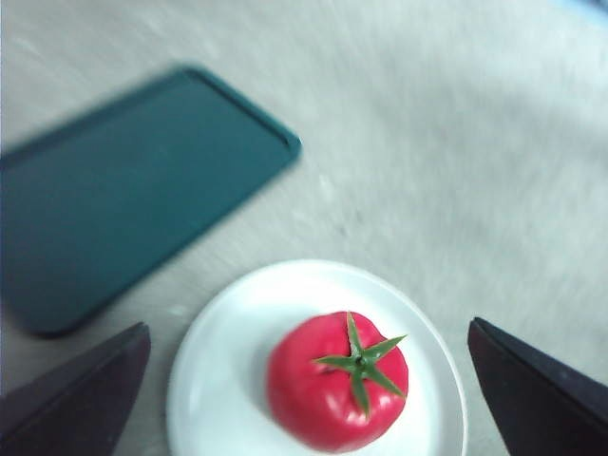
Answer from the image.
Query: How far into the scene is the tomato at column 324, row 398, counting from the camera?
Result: About 0.226 metres.
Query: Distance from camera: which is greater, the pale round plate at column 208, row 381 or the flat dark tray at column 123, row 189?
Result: The flat dark tray.
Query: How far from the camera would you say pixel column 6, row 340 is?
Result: About 0.272 metres.
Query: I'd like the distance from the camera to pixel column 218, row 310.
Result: About 0.294 metres.
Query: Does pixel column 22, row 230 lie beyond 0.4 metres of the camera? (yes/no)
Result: No.
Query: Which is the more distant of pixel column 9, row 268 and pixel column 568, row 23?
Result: Pixel column 568, row 23.
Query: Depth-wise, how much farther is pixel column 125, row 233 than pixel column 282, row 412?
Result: About 0.088 metres.
